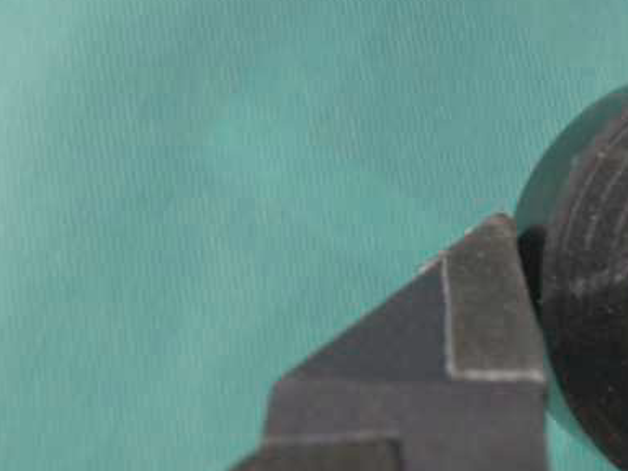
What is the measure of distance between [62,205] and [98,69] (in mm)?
31

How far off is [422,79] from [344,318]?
5.8 centimetres

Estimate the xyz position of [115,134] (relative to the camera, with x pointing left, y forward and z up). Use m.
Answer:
(0.043, 0.234, 0.022)

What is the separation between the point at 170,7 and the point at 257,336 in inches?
2.98

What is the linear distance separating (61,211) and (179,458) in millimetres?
58

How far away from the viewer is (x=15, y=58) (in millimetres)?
234

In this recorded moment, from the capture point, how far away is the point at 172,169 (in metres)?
0.234

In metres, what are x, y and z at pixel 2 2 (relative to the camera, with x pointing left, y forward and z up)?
(0.068, 0.236, 0.051)

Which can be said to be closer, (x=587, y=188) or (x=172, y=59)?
(x=587, y=188)

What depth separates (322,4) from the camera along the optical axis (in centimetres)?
24.2

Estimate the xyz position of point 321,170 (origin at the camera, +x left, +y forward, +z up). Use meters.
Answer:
(-0.002, 0.237, 0.014)

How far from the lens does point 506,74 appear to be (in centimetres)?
24.4

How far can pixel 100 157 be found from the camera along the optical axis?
9.16 inches

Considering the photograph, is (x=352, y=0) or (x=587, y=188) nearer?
(x=587, y=188)

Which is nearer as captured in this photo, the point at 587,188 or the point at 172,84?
the point at 587,188

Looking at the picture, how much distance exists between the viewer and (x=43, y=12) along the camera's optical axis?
23.6 cm

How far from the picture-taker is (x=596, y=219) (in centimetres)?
14.6

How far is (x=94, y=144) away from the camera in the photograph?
0.233 metres

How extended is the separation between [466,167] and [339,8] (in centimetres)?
4.7

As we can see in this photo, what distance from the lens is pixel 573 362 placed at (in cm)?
14.7

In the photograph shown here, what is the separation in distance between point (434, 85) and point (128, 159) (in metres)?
0.071
